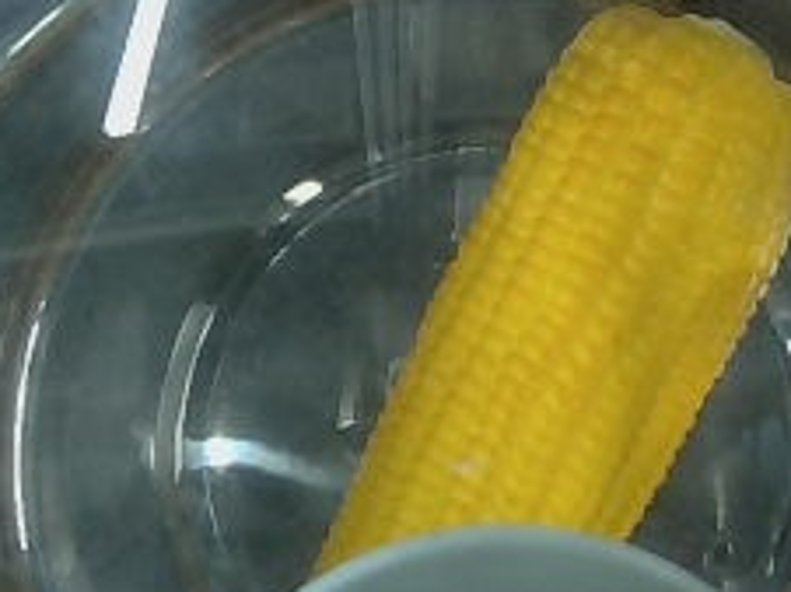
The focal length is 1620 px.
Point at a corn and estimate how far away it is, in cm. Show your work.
Pixel: (624, 253)
Endpoints: (456, 263), (708, 392)
Size in the image = √((708 − 456)² + (392 − 263)²) = 283 px
True size ≈ 4.9 cm
Distance from the camera = focal length × true size / size in the image = 1620 × 4.9 / 283 = 28.0 cm
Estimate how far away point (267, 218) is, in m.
0.32
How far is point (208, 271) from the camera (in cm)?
31.6
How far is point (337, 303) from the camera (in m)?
0.33
